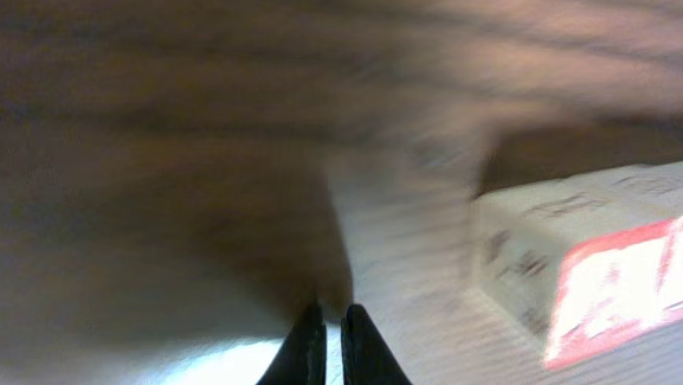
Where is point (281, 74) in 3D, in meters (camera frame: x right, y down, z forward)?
(-0.012, -0.023, 0.076)

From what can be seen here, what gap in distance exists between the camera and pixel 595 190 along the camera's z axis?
0.10m

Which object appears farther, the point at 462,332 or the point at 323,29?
the point at 462,332

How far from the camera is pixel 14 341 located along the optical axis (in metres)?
0.07

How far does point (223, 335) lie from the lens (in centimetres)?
8.9

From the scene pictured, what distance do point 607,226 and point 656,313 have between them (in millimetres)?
30

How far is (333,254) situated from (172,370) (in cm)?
4.6

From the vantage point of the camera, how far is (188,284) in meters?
0.08

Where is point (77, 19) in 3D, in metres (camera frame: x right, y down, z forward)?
(-0.044, -0.029, 0.062)

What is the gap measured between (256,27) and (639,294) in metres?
0.10

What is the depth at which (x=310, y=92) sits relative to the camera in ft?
0.26

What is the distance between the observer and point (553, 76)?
0.10 m

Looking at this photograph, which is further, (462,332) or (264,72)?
(462,332)

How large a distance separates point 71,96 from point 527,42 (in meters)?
0.10

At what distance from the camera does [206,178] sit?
0.08m

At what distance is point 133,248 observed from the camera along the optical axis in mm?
76

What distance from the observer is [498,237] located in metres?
0.10

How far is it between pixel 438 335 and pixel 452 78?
0.238ft

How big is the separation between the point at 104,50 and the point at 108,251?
38mm

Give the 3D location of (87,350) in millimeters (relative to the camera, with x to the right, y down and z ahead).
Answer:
(-54, 33, 79)
